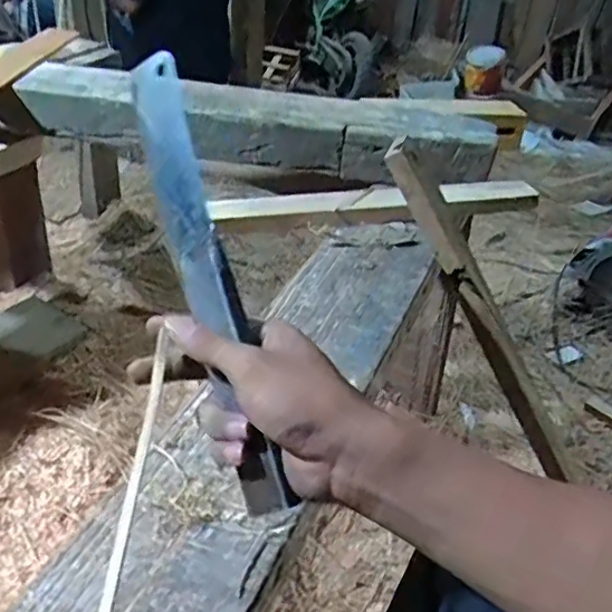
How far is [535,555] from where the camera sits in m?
0.32

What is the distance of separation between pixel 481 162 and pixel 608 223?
4.675ft

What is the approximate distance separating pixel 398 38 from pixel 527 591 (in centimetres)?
269.6

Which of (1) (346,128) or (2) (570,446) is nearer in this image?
(1) (346,128)

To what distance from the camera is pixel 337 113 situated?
0.89 meters

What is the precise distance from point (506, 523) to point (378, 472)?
68 mm

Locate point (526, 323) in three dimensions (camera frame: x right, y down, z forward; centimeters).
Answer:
(55.3, 4.3, 163.9)

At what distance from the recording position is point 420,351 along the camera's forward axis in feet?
3.58

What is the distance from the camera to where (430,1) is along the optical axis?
2.63 meters

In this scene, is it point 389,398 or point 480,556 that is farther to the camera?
point 389,398

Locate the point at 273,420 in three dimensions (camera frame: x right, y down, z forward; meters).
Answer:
(-0.017, 0.059, 0.339)

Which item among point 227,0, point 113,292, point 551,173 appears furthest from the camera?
point 551,173

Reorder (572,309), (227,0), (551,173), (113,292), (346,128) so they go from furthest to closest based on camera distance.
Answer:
(551,173) > (227,0) > (572,309) > (113,292) > (346,128)

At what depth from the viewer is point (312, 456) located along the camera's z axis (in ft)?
1.11

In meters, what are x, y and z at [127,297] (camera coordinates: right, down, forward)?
(-0.387, -0.018, 1.419)

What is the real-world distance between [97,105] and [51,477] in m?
0.53

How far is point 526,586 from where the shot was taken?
12.66 inches

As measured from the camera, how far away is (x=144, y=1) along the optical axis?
2.24 m

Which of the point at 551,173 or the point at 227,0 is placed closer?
the point at 227,0

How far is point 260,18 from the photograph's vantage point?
211.6 cm

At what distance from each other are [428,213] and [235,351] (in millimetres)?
427

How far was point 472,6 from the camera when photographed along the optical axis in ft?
8.28

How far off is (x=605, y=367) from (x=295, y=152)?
0.98 m
